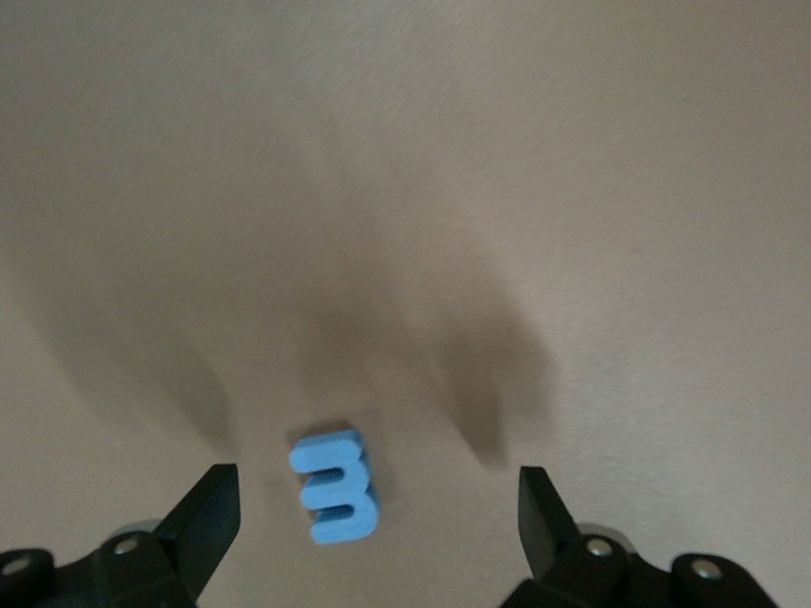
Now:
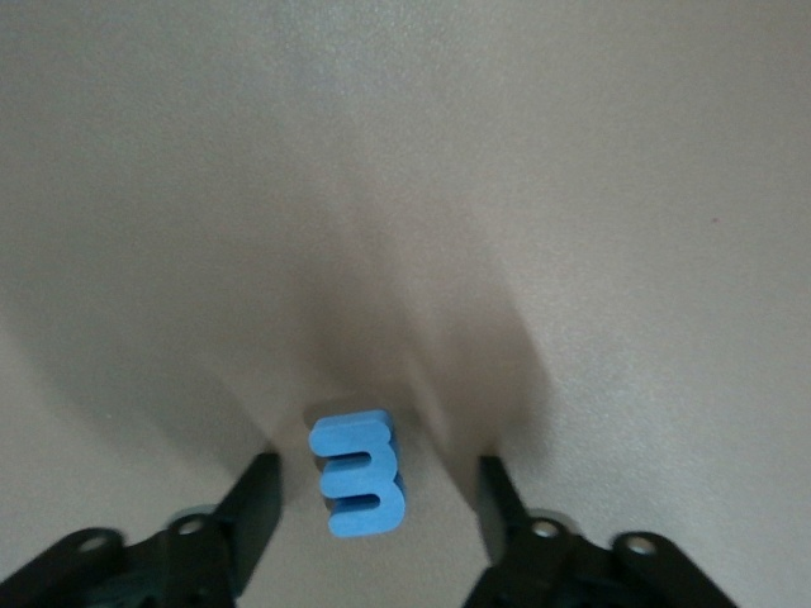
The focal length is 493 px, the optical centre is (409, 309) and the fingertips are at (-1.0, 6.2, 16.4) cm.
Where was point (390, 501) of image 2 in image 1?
[363, 510]
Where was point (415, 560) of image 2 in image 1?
[391, 564]
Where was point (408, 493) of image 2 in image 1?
[382, 501]
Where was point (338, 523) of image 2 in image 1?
[320, 532]
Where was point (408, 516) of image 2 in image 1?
[381, 523]
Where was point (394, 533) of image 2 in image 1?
[370, 539]
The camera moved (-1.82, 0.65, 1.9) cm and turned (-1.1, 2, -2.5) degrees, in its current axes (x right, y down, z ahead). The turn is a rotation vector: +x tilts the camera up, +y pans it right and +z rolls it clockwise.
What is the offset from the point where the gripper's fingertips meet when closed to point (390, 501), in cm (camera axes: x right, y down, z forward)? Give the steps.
In image 1: (363, 510)
Lens distortion: small
Without the rotation = (363, 510) rotated by (1.1, -2, 2.5) degrees = (337, 497)
Shift in x = 337 - 390 = -53 px
Pixels from centre = 337 - 409 = -72 px
Depth = (focal length * move right - pixels from centre * move ahead) / shift = (493 * (-1.82) - (-72) * 1.9) / (-53) = (-897.26 - (-136.8)) / (-53) = -760.46 / (-53) = 14.3 cm
Right of the camera = (x - centre x) * depth / focal length = (390 - 409) * 14.3 / 493 = -0.6 cm
Down from the camera = (y - centre y) * depth / focal length = (501 - 309) * 14.3 / 493 = 5.6 cm
From the fingertips = (right, down, depth) - fingertips = (-0.6, 5.6, 14.3) - (-1.0, 6.2, 16.4) = (0.4, -0.6, -2.1) cm
Would closing now pinch that exact spot? yes
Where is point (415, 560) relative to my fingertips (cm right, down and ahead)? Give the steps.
In image 1: (391, 564)
Lens distortion: small
Without the rotation = (391, 564) rotated by (1.1, -2, 2.5) degrees = (363, 551)
Shift in x = 363 - 415 = -52 px
Pixels from centre = 363 - 409 = -46 px
Depth = (focal length * move right - pixels from centre * move ahead) / shift = (493 * (-1.82) - (-46) * 1.9) / (-52) = (-897.26 - (-87.4)) / (-52) = -809.86 / (-52) = 15.6 cm
Right of the camera = (x - centre x) * depth / focal length = (415 - 409) * 15.6 / 493 = 0.2 cm
Down from the camera = (y - centre y) * depth / focal length = (560 - 309) * 15.6 / 493 = 7.9 cm
From the fingertips = (right, down, depth) - fingertips = (0.2, 7.9, 15.6) - (-1.0, 6.2, 16.4) = (1.2, 1.7, -0.8) cm
Would closing now pinch that exact spot? maybe
